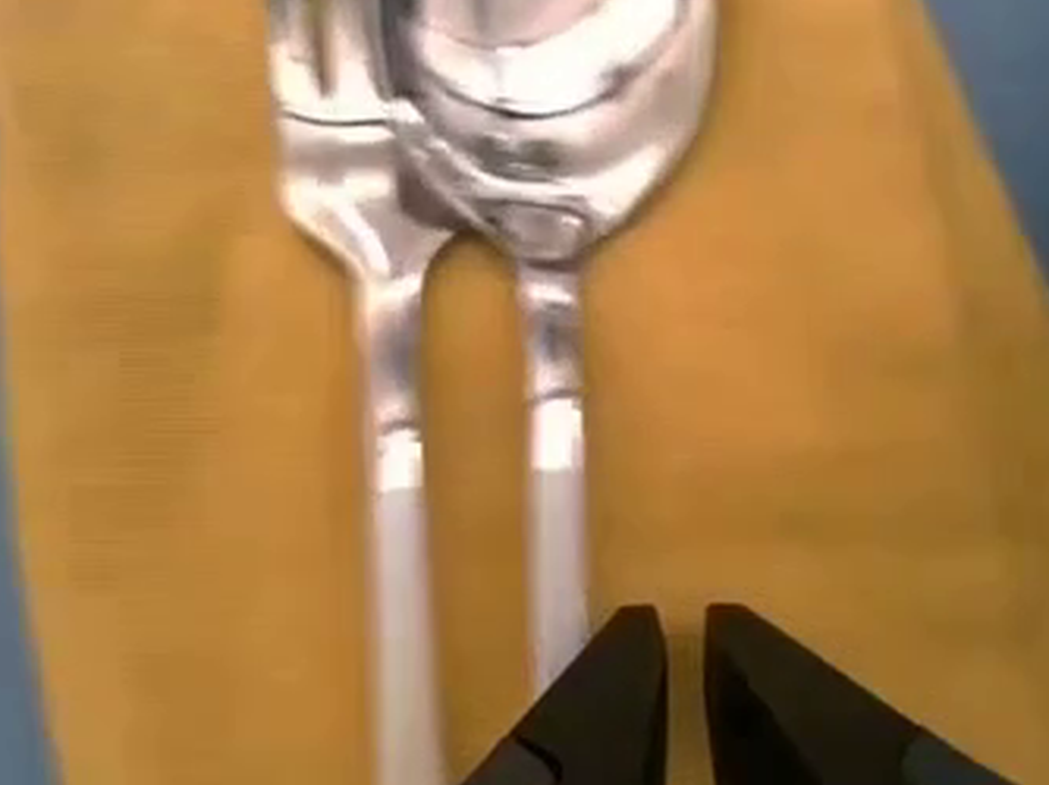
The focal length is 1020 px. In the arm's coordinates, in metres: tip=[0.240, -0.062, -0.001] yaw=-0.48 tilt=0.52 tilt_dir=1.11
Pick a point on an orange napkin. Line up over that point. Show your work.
Orange napkin: pixel (136, 422)
Where the gripper would land: (671, 637)
Gap right in the image ≈ -0.058 m
Gap up in the image ≈ 0.023 m
Image right, in the arm's axes = (cos(yaw), sin(yaw)) = (cos(-0.48), sin(-0.48)) = (0.887, -0.462)
Image up, in the arm's axes = (-sin(yaw), cos(yaw)) = (0.462, 0.887)
Move = gap right × image right + gap up × image up = -0.058 × (0.887, -0.462) + 0.023 × (0.462, 0.887) = (-0.041, 0.047) m
New position = tip + move = (0.240, -0.062) + (-0.041, 0.047) = (0.199, -0.015) m
Distance to move = √((-0.041)² + 0.047²) = 0.062 m
Lined up before the move (within 0.02 m)? 0.062 ≥ 0.02, so no
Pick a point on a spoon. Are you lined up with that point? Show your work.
Spoon: pixel (548, 73)
Where the gripper would land: (671, 637)
Gap right in the image ≈ -0.013 m
Gap up in the image ≈ 0.060 m
Image right, in the arm's axes = (cos(yaw), sin(yaw)) = (cos(-0.48), sin(-0.48)) = (0.887, -0.462)
Image up, in the arm's axes = (-sin(yaw), cos(yaw)) = (0.462, 0.887)
Move = gap right × image right + gap up × image up = -0.013 × (0.887, -0.462) + 0.060 × (0.462, 0.887) = (0.016, 0.059) m
New position = tip + move = (0.240, -0.062) + (0.016, 0.059) = (0.256, -0.003) m
Distance to move = √(0.016² + 0.059²) = 0.061 m
Lined up (within 0.02 m)? 0.061 ≥ 0.02, so no
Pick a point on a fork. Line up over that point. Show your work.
Fork: pixel (347, 259)
Where the gripper would land: (671, 637)
Gap right in the image ≈ -0.036 m
Gap up in the image ≈ 0.040 m
Image right, in the arm's axes = (cos(yaw), sin(yaw)) = (cos(-0.48), sin(-0.48)) = (0.887, -0.462)
Image up, in the arm's axes = (-sin(yaw), cos(yaw)) = (0.462, 0.887)
Move = gap right × image right + gap up × image up = -0.036 × (0.887, -0.462) + 0.040 × (0.462, 0.887) = (-0.013, 0.052) m
New position = tip + move = (0.240, -0.062) + (-0.013, 0.052) = (0.227, -0.010) m
Distance to move = √((-0.013)² + 0.052²) = 0.054 m
Lined up before the move (within 0.02 m)? 0.054 ≥ 0.02, so no
